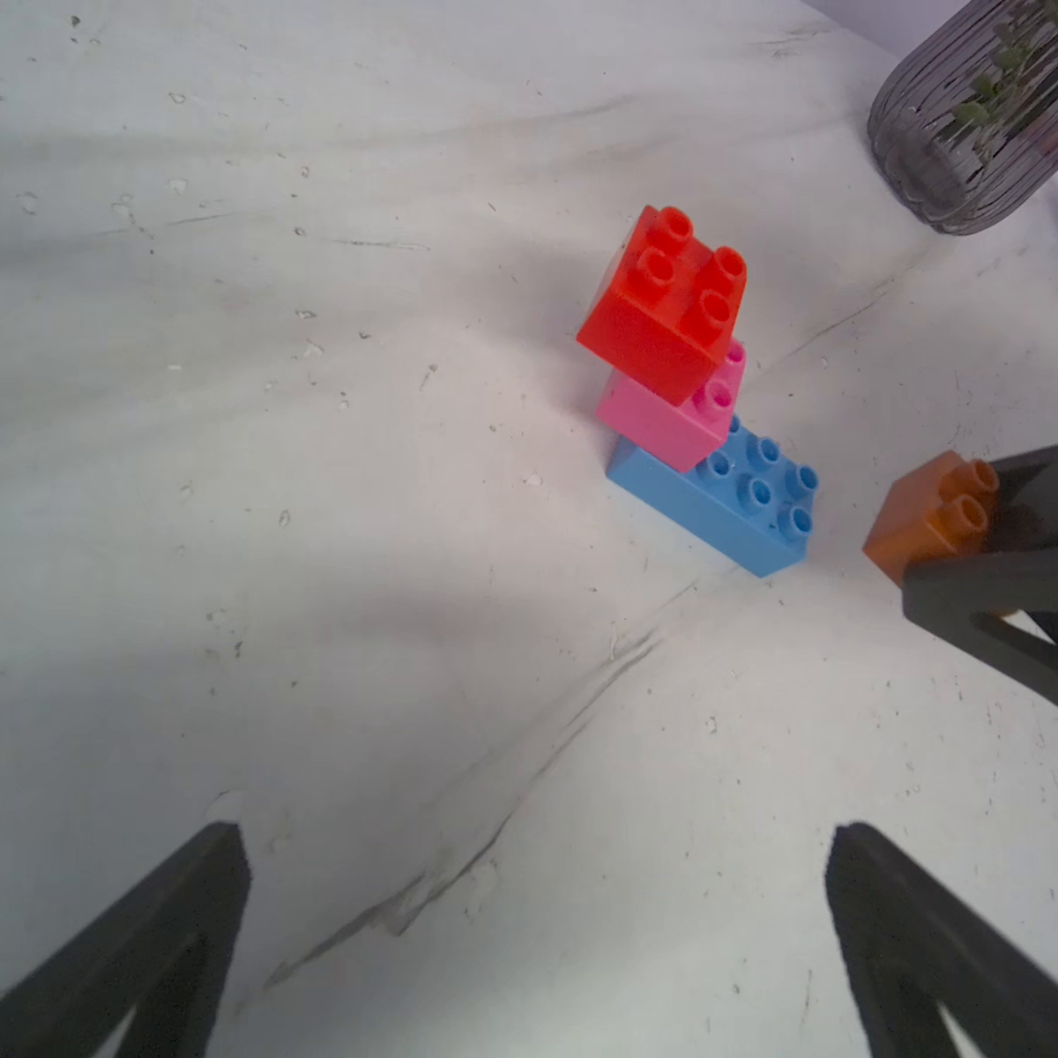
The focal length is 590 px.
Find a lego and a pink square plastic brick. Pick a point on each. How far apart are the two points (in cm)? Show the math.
Lego: at (667, 302), depth ≈ 13.9 cm
Pink square plastic brick: at (679, 431), depth ≈ 15.9 cm
Offset across the image ≈ 2.6 cm
Depth offset = 15.9 - 13.9 = 2.0 cm
Straight-line distance = sqrt(offset across the image^2 + depth offset^2) = sqrt(2.6^2 + 2.0^2) = 3.3 cm
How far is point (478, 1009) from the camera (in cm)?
12.4
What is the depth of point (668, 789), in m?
0.159
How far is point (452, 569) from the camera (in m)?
0.155
